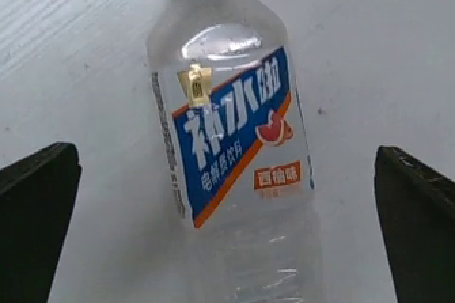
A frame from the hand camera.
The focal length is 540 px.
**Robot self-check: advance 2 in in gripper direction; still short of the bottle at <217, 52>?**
Yes

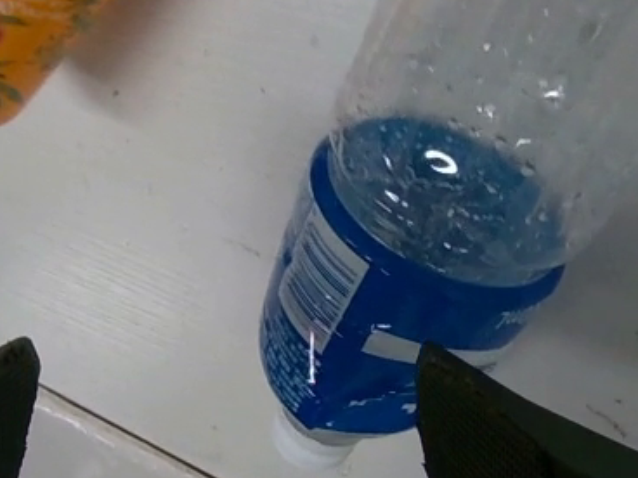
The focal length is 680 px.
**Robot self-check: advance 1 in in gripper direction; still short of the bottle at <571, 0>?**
Yes

